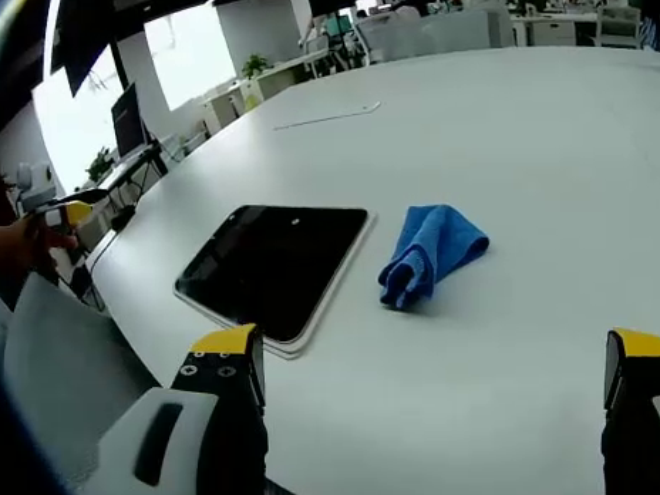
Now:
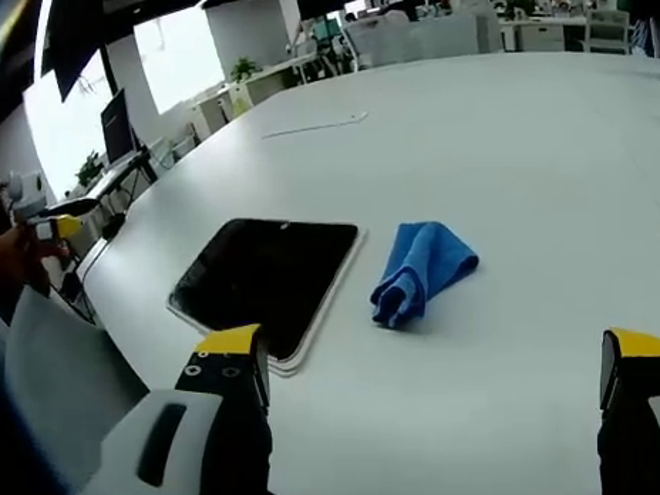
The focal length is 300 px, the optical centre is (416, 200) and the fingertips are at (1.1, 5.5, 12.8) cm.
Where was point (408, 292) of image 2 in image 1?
[417, 270]
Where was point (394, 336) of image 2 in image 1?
[401, 318]
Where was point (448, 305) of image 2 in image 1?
[458, 287]
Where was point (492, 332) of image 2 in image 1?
[502, 314]
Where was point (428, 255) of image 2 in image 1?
[438, 236]
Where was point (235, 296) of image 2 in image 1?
[242, 281]
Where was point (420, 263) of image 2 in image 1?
[429, 243]
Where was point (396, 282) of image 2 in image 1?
[404, 259]
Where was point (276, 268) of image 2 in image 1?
[284, 252]
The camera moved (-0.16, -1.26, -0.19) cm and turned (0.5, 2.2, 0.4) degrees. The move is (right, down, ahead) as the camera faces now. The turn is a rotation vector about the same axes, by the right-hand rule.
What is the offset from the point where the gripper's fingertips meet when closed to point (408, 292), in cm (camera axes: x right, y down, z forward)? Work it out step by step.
Match in image 1: (417, 270)
Lens distortion: too large to triangulate
Depth by eye ≈ 18.5 cm
Right of the camera ≈ -0.5 cm
Down from the camera ≈ 5.9 cm
From the fingertips = (right, down, depth) − fingertips = (-0.5, 5.9, 18.5) − (1.1, 5.5, 12.8) = (-1.6, 0.4, 5.7) cm
Between the fingers? no
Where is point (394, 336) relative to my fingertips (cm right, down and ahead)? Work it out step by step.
Match in image 1: (401, 318)
Lens distortion: too large to triangulate
Depth by eye ≈ 19.5 cm
Right of the camera ≈ -1.6 cm
Down from the camera ≈ 9.6 cm
From the fingertips = (right, down, depth) − fingertips = (-1.6, 9.6, 19.5) − (1.1, 5.5, 12.8) = (-2.7, 4.1, 6.7) cm
Between the fingers? no
